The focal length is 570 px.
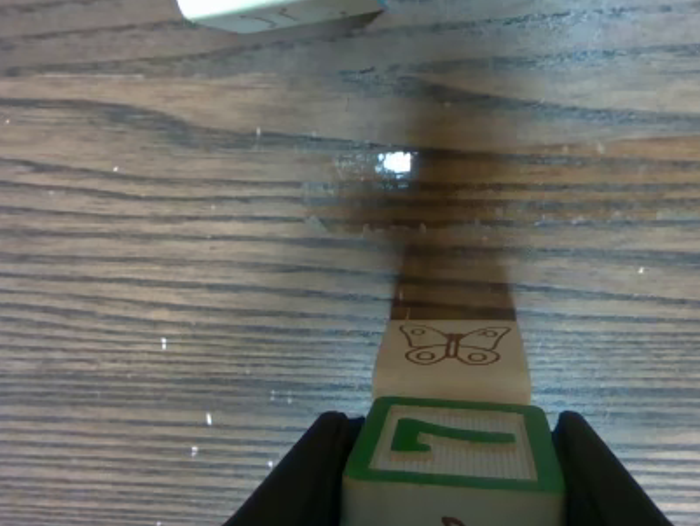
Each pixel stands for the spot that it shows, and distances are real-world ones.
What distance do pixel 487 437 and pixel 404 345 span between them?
1.28 inches

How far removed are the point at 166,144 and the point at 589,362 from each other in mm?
110

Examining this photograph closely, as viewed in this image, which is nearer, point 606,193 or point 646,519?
point 646,519

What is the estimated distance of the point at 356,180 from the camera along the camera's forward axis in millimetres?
127

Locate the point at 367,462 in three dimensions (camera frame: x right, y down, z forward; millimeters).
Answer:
(3, 28, 80)

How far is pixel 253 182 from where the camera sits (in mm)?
132

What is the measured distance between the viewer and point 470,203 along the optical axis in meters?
0.12

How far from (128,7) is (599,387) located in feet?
0.45

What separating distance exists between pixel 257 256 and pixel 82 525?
9.7cm

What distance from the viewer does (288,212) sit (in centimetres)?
13.3

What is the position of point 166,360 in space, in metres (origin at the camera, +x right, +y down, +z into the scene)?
(-0.045, 0.024, 0.150)

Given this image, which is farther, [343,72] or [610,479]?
[343,72]

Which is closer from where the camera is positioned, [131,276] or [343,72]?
[343,72]

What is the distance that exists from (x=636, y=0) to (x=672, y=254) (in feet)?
0.18

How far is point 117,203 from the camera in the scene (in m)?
0.14

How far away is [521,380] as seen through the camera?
0.10 meters

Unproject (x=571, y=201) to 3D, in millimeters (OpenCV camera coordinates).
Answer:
(49, -13, 120)

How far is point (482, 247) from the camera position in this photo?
127 mm

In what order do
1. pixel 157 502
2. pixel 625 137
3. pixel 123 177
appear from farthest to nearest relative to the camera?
pixel 157 502, pixel 123 177, pixel 625 137

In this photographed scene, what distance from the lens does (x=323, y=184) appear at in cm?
12.9

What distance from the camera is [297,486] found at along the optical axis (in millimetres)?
71

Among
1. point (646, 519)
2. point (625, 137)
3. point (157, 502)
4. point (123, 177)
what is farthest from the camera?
point (157, 502)
